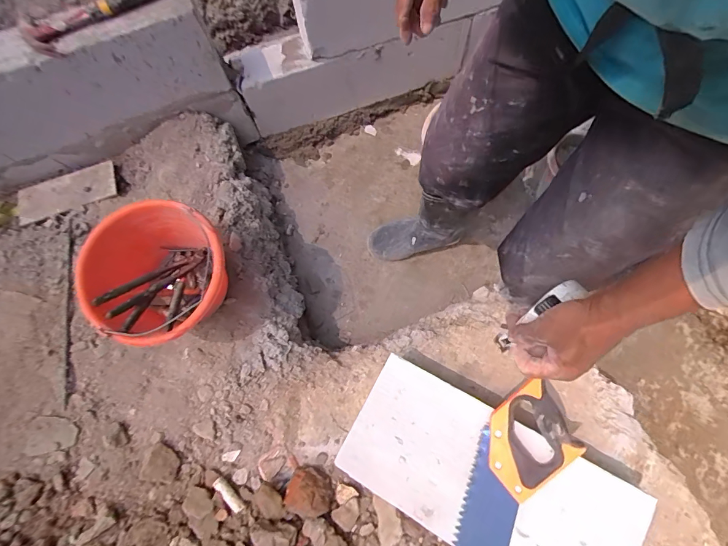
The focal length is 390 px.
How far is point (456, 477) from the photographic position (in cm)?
57.1

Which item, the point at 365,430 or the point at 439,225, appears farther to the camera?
the point at 439,225

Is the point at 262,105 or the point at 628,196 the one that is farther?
the point at 262,105

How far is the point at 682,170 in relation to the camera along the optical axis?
1.181ft

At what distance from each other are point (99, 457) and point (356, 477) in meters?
0.467

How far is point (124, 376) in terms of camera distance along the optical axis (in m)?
0.723

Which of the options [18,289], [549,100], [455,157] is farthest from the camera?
[18,289]

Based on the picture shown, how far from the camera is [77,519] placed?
65.6cm

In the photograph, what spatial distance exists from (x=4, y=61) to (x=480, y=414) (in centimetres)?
92.2

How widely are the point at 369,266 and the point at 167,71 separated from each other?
608mm

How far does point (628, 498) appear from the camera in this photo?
531 millimetres

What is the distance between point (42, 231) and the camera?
0.808 m

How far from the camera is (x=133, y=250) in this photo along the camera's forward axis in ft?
2.251

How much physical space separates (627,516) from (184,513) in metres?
0.672

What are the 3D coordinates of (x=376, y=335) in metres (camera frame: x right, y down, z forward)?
(0.031, 0.153, 0.959)

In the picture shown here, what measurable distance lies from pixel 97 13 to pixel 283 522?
89.9 cm

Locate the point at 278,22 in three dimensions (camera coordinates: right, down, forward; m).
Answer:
(-0.249, -0.728, 1.135)

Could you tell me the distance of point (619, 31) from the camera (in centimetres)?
33.6

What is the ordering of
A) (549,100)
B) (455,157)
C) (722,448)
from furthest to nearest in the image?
(722,448) → (455,157) → (549,100)

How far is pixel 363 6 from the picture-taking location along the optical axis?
809 millimetres

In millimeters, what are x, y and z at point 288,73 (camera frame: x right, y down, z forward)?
(-173, -459, 901)

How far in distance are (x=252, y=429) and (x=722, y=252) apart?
70.5 centimetres

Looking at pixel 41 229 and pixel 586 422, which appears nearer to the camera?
pixel 586 422
